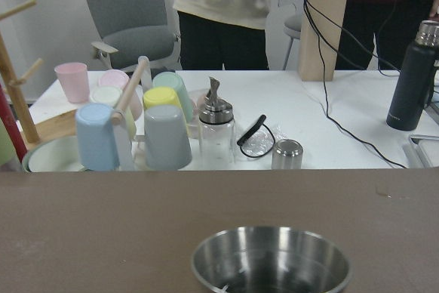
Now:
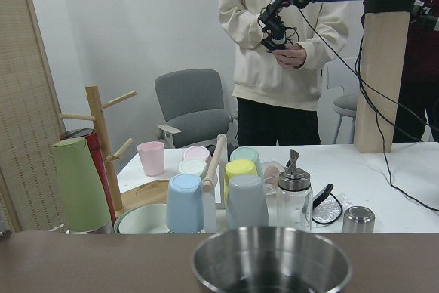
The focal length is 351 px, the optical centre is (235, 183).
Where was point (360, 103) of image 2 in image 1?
[304, 25]
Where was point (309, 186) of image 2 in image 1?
[232, 119]
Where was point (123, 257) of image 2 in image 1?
[22, 198]
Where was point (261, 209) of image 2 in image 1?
[181, 144]
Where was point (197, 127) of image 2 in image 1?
[137, 46]
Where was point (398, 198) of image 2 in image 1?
[331, 130]
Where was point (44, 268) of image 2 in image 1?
out of view
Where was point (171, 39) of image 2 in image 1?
out of view
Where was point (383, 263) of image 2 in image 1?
[297, 200]
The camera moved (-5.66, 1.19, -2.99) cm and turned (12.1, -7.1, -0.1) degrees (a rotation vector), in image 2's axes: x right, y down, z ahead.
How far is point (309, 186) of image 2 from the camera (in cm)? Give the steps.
Match in image 1: (232, 119)
Lens distortion: small
With the camera's turn undone = (232, 119) rotated by (-12.1, 7.1, 0.1) degrees = (276, 194)
Parallax in x = 276 - 309 = -33 px
Pixels from centre = 276 - 235 = 41 px
Depth = (focal length * move right - pixels from centre * move ahead) / parallax = (351 * (-5.66) - 41 * (-2.99)) / (-33) = (-1986.66 - (-122.59)) / (-33) = -1864.07 / (-33) = 56.5 cm
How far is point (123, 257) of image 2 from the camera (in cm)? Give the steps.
Match in image 1: (22, 198)
Lens distortion: small
With the camera's turn undone = (22, 198) rotated by (-12.1, 7.1, 0.1) degrees = (72, 270)
Parallax in x = 72 - 123 = -51 px
Pixels from centre = 72 - 235 = -163 px
Depth = (focal length * move right - pixels from centre * move ahead) / parallax = (351 * (-5.66) - (-163) * (-2.99)) / (-51) = (-1986.66 - 487.37) / (-51) = -2474.03 / (-51) = 48.5 cm
